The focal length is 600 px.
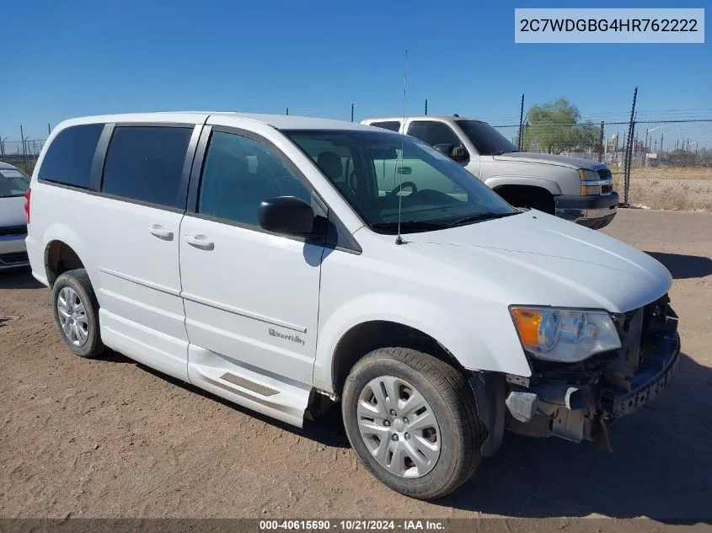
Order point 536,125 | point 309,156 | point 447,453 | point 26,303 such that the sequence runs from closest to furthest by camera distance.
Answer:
point 447,453
point 309,156
point 26,303
point 536,125

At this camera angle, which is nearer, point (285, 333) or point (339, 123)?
point (285, 333)

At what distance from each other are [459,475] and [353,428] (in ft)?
2.00

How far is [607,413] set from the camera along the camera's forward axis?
8.76ft

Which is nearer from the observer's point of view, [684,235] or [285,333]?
[285,333]

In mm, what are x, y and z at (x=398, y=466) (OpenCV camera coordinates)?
(213, 992, 2979)

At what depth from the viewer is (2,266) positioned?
24.4 feet

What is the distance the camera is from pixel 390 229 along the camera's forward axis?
123 inches

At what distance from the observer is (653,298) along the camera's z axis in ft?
9.74

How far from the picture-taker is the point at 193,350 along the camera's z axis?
377cm

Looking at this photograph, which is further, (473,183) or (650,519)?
(473,183)

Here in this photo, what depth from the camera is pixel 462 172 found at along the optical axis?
4375 millimetres

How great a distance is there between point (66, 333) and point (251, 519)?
2.87 metres

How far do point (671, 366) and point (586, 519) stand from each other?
2.99 feet

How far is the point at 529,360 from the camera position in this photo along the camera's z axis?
256cm

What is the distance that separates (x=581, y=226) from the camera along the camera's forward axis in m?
4.06

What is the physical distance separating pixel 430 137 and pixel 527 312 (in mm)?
6790

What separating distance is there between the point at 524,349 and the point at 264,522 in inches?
56.8

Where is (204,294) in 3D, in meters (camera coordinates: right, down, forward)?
(-0.90, 0.17, 3.58)

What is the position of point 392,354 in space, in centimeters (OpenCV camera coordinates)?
(17, 43, 290)

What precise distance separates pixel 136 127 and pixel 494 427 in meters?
3.26

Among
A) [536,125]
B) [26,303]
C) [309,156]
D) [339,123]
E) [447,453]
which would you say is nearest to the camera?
[447,453]

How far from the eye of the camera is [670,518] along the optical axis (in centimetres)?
283
